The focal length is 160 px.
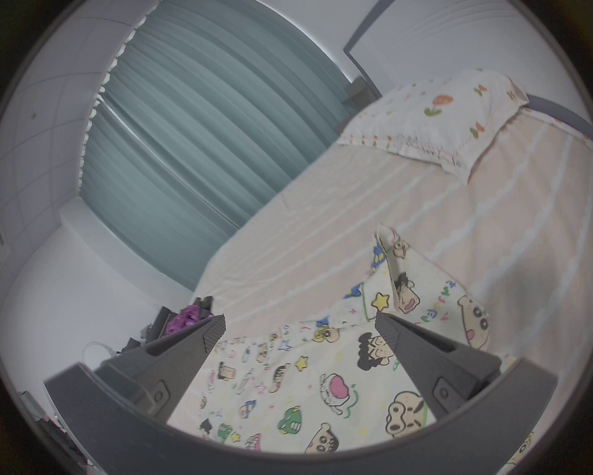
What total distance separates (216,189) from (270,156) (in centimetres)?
60.7

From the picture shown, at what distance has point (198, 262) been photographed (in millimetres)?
1888

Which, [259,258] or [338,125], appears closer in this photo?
[259,258]

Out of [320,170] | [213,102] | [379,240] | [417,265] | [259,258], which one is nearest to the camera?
[417,265]

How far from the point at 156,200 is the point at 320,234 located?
1905mm

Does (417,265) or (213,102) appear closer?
(417,265)

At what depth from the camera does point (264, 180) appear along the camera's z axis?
4.468 feet

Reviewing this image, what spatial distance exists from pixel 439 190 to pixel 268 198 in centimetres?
138.2

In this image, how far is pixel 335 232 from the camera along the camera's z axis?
1.190 feet

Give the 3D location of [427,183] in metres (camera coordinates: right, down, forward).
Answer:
(0.246, -0.101, 0.238)

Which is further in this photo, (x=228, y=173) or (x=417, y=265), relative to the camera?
(x=228, y=173)

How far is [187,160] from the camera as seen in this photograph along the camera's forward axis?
1.201 m

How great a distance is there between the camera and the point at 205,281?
108.5cm

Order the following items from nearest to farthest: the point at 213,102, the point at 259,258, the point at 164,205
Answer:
1. the point at 259,258
2. the point at 213,102
3. the point at 164,205

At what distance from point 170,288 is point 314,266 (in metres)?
2.745

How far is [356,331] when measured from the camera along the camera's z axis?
178mm

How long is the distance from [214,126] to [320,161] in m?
0.966

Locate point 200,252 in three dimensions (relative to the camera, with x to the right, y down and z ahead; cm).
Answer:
(-119.3, 18.4, 179.5)

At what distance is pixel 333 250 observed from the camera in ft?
1.078

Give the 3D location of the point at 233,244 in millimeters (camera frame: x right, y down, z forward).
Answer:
(-467, 48, 1140)

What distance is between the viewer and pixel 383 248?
8.12 inches

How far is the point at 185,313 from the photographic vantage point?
584 millimetres

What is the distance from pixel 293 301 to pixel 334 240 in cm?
15.7
